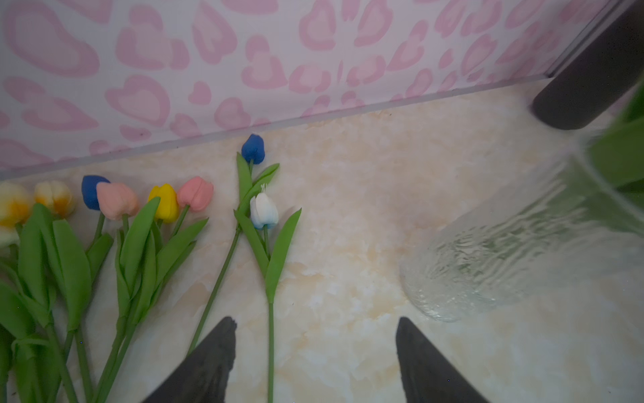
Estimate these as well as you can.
If the robot must leave behind whichever item appears nearer the top of the photo, which of the white-blue tulip at (264, 211) or the blue tulip at (253, 149) does it take?
[1] the blue tulip [2] the white-blue tulip
[2] the white-blue tulip

If this photo were flipped upside down, would the white-blue tulip at (264, 211) appear above the blue tulip at (253, 149)?
[1] no [2] yes
[2] yes

